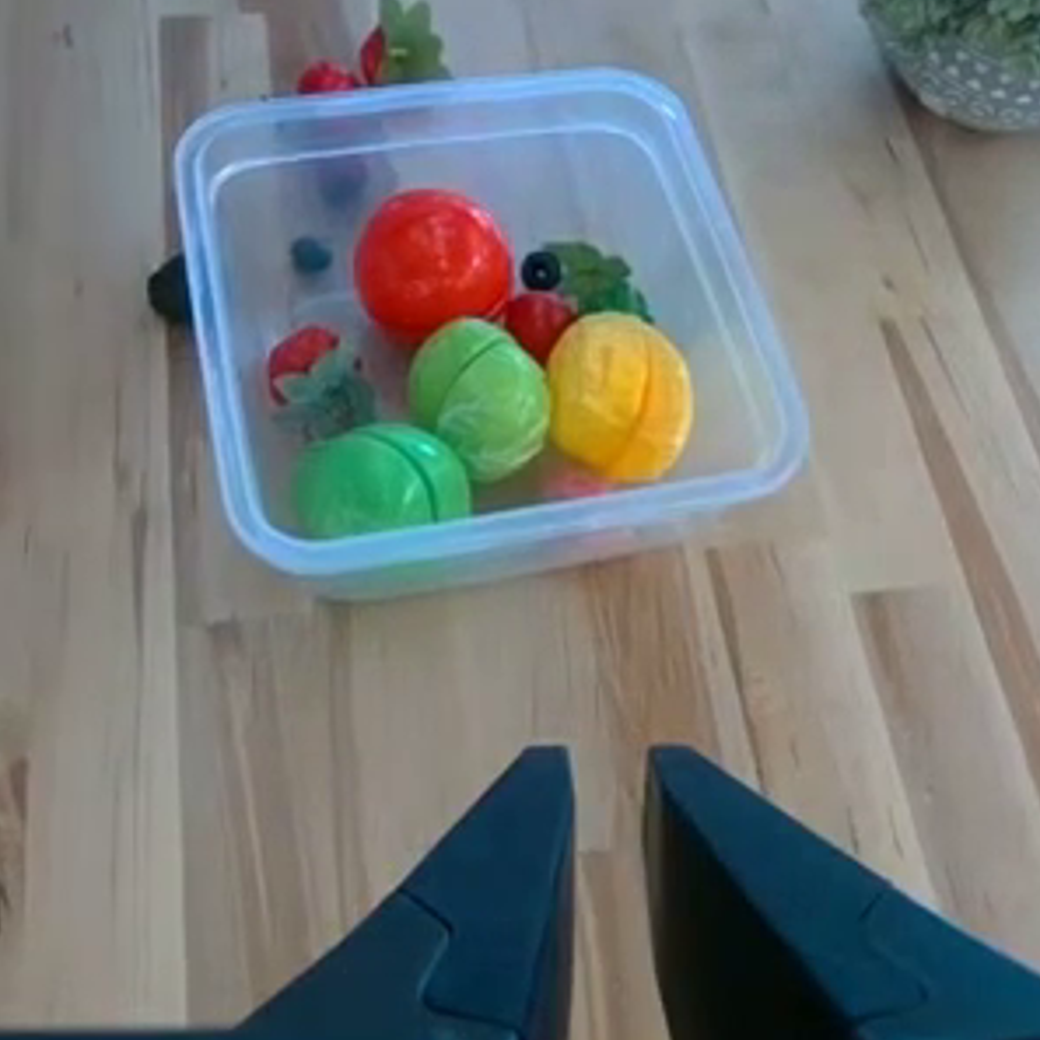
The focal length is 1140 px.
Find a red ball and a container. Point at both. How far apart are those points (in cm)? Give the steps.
Red ball: at (435, 250), depth ~ 38.3 cm
Container: at (569, 145), depth ~ 40.7 cm
Gap across the image ~ 6.5 cm
Depth gap = 40.7 - 38.3 = 2.4 cm
Total distance = sqrt(gap across the image**2 + depth gap**2) = sqrt(6.5**2 + 2.4**2) = 6.9 cm
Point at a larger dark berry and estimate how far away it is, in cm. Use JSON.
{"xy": [544, 274], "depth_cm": 40.1}
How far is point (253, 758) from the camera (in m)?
0.362
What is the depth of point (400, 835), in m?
0.355
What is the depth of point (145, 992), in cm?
32.7
